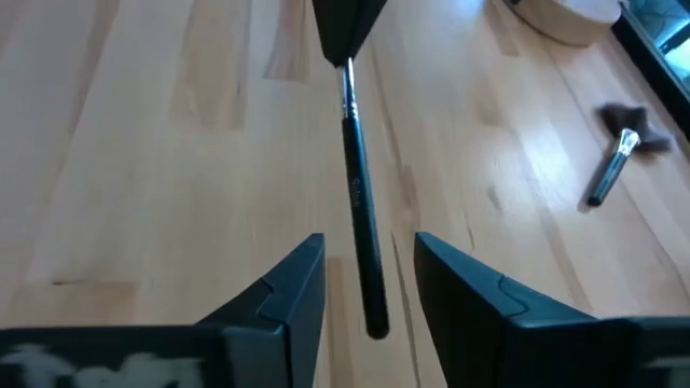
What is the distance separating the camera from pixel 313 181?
211 mm

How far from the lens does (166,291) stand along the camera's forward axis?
0.16 metres

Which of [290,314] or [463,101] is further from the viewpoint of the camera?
[463,101]

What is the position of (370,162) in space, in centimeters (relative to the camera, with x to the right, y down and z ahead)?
(1.8, -1.9, 23.1)

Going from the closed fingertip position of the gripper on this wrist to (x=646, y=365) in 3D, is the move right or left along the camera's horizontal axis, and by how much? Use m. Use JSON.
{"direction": "right", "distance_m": 0.021}

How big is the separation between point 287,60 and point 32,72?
149mm

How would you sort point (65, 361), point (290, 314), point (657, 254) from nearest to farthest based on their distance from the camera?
point (65, 361), point (290, 314), point (657, 254)

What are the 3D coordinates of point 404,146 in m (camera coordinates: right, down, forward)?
(0.043, -0.031, 0.246)

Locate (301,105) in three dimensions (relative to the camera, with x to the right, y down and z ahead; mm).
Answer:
(-29, -58, 238)

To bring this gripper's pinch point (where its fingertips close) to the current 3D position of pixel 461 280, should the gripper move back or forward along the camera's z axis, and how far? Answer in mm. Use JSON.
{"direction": "back", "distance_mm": 36}

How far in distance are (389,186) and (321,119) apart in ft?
0.21

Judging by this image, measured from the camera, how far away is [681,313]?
0.800 feet

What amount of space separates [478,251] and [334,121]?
0.13 metres

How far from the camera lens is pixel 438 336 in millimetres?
88

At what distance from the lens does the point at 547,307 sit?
0.06m

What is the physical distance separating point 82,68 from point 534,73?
37.1cm

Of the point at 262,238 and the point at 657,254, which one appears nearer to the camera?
the point at 262,238

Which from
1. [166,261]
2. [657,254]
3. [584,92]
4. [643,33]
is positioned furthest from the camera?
[643,33]

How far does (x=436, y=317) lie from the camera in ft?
0.29

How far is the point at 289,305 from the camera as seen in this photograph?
0.207ft

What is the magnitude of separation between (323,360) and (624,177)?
303 millimetres

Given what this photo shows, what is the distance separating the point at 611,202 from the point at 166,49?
0.35 m

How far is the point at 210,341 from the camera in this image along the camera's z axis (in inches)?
1.33

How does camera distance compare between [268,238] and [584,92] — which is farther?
[584,92]

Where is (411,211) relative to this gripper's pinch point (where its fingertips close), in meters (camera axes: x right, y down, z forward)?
(0.032, -0.005, 0.112)

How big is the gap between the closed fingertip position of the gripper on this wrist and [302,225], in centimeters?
9.3

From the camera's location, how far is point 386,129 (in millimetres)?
249
